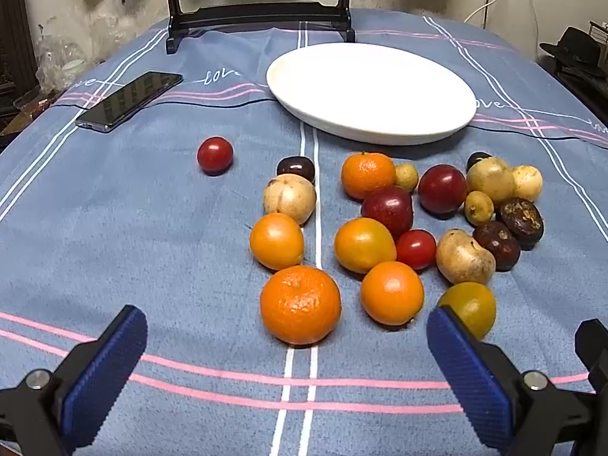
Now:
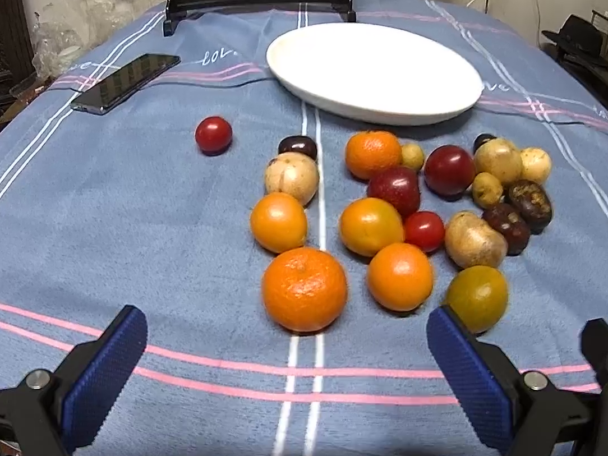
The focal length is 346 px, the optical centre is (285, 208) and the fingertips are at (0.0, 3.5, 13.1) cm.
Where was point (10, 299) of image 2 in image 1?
[19, 310]
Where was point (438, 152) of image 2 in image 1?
[432, 172]
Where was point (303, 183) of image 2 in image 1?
[300, 203]
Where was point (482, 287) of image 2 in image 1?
[470, 303]
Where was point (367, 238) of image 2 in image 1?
[361, 256]
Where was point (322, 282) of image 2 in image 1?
[317, 298]
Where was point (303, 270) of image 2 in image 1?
[298, 287]
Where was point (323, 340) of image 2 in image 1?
[317, 352]
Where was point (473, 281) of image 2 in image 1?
[462, 297]
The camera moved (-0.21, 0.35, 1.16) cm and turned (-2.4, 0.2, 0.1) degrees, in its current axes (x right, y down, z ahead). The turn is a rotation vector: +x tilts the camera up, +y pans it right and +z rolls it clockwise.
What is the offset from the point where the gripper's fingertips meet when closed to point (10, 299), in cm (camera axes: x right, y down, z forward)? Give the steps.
In image 1: (19, 310)
Lens distortion: too large to triangulate
Estimated depth ≈ 17.7 cm
Right of the camera ≈ -19.0 cm
Down from the camera ≈ 6.3 cm
Offset = (right, down, depth) − fingertips = (-19.0, 6.3, 17.7) − (0.0, 3.5, 13.1) = (-19.0, 2.8, 4.6) cm
Between the fingers? no
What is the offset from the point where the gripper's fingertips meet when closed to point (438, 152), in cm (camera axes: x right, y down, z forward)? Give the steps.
In image 1: (432, 172)
Lens distortion: too large to triangulate
Estimated depth ≈ 24.7 cm
Right of the camera ≈ 11.9 cm
Down from the camera ≈ -4.4 cm
Offset = (right, down, depth) − fingertips = (11.9, -4.4, 24.7) − (0.0, 3.5, 13.1) = (11.9, -7.9, 11.6) cm
Between the fingers? no
